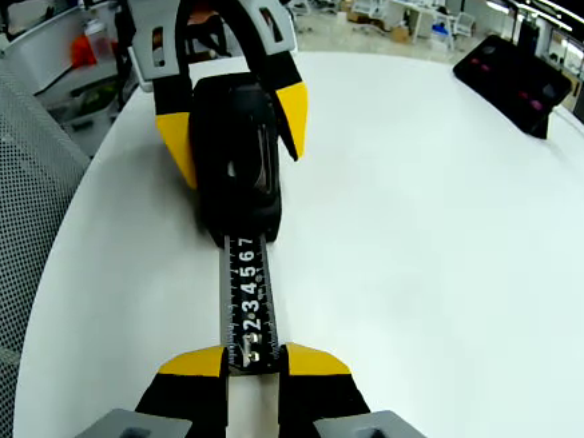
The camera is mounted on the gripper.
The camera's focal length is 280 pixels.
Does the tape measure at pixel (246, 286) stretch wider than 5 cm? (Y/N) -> N.
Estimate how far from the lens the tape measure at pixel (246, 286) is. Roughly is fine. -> Approximately 6 in.
